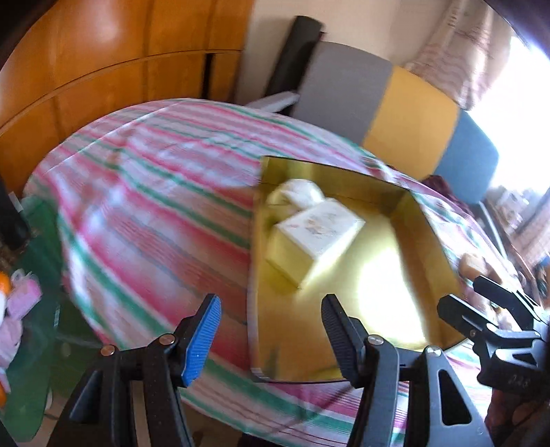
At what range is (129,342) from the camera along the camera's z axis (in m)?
0.141

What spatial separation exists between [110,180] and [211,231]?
20.5 centimetres

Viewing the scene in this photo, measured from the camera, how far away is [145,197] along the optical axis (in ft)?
0.857

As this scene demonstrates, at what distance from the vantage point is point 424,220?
0.287 metres

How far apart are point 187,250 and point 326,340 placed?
177 mm

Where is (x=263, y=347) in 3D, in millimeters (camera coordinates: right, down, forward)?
(-10, 112, 169)

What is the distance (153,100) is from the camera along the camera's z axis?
27.10 inches

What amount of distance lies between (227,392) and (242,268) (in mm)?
128

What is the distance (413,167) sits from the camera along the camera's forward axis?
841 millimetres

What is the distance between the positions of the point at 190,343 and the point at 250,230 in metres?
0.195

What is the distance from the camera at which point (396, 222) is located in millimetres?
341

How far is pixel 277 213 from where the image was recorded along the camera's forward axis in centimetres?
26.8

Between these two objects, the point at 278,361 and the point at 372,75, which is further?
the point at 372,75

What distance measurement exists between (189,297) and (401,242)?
318 mm

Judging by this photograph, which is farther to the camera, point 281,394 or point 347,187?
point 347,187

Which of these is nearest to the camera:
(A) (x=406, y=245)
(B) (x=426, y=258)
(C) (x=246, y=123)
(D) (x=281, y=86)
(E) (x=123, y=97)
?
(B) (x=426, y=258)

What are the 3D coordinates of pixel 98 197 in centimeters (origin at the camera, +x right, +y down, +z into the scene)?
(-25.9, -4.5, 23.2)

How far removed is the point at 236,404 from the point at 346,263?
0.201 m

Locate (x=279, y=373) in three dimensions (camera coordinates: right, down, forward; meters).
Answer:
(0.004, 0.132, 0.154)

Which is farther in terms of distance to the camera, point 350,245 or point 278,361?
point 350,245

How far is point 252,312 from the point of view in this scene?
141 millimetres

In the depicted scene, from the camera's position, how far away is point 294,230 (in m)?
0.198

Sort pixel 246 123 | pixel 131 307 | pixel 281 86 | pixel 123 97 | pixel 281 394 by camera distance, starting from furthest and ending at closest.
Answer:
1. pixel 281 86
2. pixel 123 97
3. pixel 246 123
4. pixel 131 307
5. pixel 281 394
